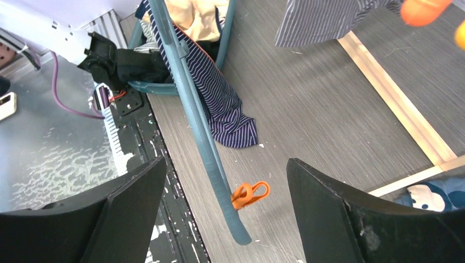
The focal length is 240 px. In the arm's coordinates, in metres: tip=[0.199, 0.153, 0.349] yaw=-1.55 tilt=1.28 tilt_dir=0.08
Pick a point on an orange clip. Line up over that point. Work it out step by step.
Orange clip: at (243, 202)
Spot straight below the gripper: (263, 210)
Error right in the image: about -0.003 m
Error up in the image: about -0.013 m, ignoring height (the point only appears above the landing spot because of the viewpoint)
Image right, in the arm's axes = (cos(yaw), sin(yaw)) = (cos(-1.55), sin(-1.55)) = (0.021, -1.000)
Image up, in the arm's axes = (-sin(yaw), cos(yaw)) = (1.000, 0.021)
Move = error right * image right + error up * image up = -0.003 * (0.021, -1.000) + (-0.013) * (1.000, 0.021) = (-0.013, 0.003) m
New position = tip + move = (0.199, 0.153) + (-0.013, 0.003) = (0.186, 0.156) m
Distance to move = sqrt((-0.013)^2 + 0.003^2) = 0.013 m
Already lined up (within 0.02 m)? 0.013 < 0.02, so yes
